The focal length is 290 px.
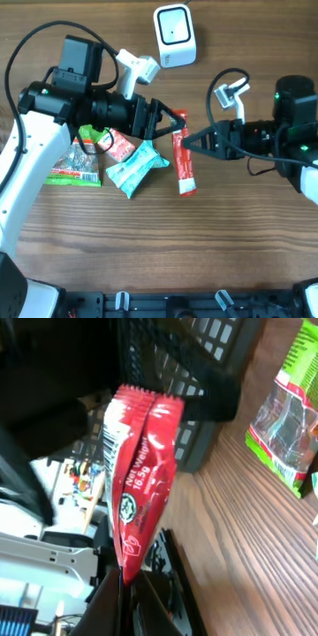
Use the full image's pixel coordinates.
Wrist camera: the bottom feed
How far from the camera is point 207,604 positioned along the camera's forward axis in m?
0.43

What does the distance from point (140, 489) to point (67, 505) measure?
8.145 ft

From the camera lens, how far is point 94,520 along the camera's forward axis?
2899 millimetres

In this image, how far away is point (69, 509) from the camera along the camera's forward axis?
2.44 metres

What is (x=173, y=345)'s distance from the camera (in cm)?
11.6

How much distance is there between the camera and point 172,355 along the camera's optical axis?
120 mm

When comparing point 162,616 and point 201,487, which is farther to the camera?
point 201,487

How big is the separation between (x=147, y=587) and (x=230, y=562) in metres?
0.36

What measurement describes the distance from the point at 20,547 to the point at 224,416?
36.0 cm

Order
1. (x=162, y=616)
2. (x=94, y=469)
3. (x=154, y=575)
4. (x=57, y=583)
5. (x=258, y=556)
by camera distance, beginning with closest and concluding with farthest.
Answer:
(x=162, y=616) → (x=258, y=556) → (x=57, y=583) → (x=154, y=575) → (x=94, y=469)

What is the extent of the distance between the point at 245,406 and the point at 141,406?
0.44 metres

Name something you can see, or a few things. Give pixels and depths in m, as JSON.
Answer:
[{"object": "sachet", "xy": [139, 477], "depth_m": 0.073}]

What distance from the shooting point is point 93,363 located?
5.76 inches

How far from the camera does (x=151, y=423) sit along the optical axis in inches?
2.80

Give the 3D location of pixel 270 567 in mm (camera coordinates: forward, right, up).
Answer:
(344, 127, -104)

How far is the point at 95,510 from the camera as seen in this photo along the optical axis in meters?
2.78

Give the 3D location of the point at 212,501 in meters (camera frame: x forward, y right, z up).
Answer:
(0.491, 0.088, -0.042)

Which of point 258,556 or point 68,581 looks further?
point 68,581
